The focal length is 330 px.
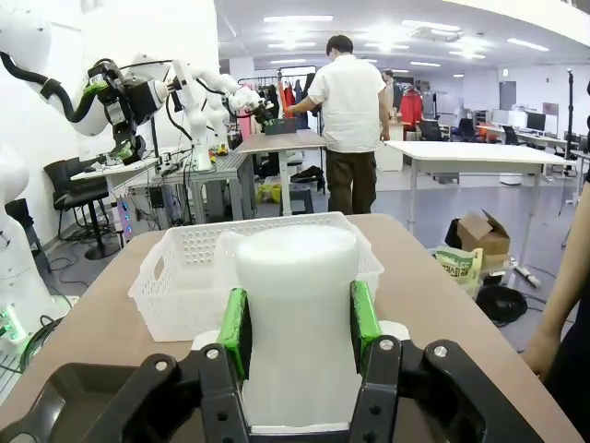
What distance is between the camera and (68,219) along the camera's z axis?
10.640ft

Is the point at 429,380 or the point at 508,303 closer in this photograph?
the point at 429,380

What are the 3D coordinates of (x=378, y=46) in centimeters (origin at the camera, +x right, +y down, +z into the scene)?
(153.3, -339.7, 544.1)

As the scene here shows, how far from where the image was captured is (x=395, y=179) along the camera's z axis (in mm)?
4655

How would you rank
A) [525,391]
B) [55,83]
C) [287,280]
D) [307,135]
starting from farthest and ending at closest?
[307,135] > [55,83] > [525,391] > [287,280]

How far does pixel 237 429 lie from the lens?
2.89 inches

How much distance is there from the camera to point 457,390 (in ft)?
0.262

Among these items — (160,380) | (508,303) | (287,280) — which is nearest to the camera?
(160,380)

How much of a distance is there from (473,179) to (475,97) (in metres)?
2.326

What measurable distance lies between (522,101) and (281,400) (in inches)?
290.83

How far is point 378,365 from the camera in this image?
93 mm

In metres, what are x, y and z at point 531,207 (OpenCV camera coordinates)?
(1.580, -0.150, 1.847)

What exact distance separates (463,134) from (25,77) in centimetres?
642.1

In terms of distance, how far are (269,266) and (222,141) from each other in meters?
2.768

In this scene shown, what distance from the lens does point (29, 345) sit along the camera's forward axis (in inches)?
19.63

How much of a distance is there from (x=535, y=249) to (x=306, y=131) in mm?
2246

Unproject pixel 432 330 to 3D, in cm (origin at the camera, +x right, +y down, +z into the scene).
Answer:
(16.1, 11.9, 35.8)

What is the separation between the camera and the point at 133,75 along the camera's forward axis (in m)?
0.457

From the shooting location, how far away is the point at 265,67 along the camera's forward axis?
20.361 ft

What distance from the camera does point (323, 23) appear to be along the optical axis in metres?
4.902

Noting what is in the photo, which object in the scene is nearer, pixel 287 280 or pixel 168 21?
pixel 287 280

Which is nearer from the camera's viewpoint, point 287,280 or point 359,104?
point 287,280

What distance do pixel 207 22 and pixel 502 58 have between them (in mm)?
5573
